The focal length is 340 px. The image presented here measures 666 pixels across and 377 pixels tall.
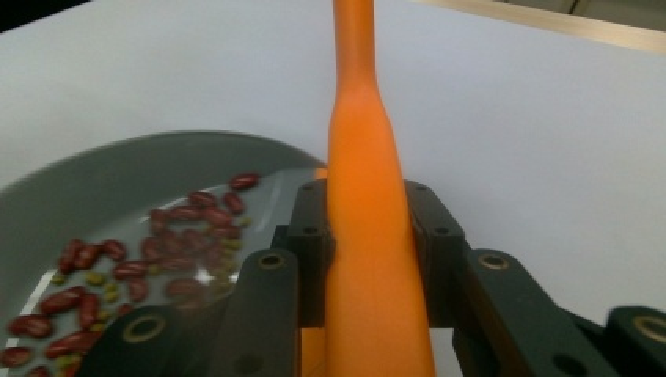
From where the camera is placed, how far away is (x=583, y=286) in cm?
14.4

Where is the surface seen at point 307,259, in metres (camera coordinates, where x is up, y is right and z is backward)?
(-0.017, -0.006, -0.078)

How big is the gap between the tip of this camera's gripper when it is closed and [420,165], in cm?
9.3

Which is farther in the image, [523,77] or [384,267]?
[523,77]

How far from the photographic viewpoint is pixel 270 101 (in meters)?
0.240

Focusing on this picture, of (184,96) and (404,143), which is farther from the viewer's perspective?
(184,96)

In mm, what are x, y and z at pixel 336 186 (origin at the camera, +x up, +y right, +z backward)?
(0, 1, -101)

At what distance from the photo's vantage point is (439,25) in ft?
1.009

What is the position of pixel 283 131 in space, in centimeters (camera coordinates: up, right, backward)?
(3.6, -3.1, -21.8)

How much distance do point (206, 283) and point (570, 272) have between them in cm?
16.0

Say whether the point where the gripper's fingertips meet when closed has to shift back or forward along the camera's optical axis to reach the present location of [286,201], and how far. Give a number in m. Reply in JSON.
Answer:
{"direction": "forward", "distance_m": 0.068}

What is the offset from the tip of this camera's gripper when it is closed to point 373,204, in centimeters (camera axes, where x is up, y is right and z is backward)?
(0.2, 0.2, 2.0)

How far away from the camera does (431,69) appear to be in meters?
0.259

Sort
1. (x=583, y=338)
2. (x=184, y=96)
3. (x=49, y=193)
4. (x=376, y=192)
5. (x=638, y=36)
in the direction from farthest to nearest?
(x=638, y=36) > (x=184, y=96) > (x=49, y=193) > (x=376, y=192) > (x=583, y=338)

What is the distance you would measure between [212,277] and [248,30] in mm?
247

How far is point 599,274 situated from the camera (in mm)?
148

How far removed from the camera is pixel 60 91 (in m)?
0.256

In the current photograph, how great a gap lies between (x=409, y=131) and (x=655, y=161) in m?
0.137

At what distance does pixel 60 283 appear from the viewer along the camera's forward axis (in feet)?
0.500

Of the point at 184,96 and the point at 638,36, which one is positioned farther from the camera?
the point at 638,36

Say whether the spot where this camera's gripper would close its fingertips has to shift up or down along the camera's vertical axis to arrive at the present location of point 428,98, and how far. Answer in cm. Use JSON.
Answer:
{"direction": "up", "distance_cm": 6.8}

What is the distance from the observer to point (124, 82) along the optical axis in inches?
10.33

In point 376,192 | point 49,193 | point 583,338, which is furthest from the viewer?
point 49,193

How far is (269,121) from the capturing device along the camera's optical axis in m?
0.225

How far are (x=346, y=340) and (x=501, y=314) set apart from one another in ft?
0.100
